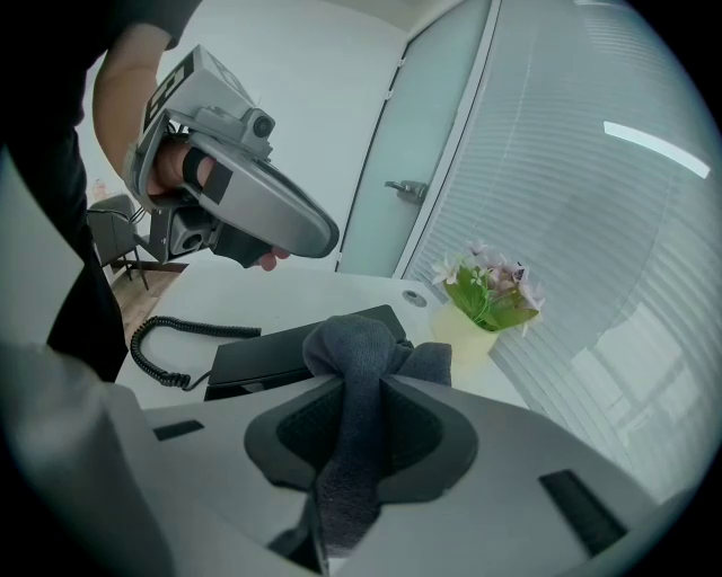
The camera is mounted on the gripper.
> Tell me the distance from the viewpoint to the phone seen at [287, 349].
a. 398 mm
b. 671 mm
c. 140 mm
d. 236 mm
c. 140 mm
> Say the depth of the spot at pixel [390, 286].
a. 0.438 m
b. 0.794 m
a. 0.438 m
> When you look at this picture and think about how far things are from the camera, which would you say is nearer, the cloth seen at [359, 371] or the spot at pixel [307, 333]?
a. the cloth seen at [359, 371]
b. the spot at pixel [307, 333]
a. the cloth seen at [359, 371]
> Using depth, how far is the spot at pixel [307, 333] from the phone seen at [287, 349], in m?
0.024 m
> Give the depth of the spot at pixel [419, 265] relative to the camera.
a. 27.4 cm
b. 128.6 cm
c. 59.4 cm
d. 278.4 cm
c. 59.4 cm
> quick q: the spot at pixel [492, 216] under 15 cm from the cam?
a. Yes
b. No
b. No
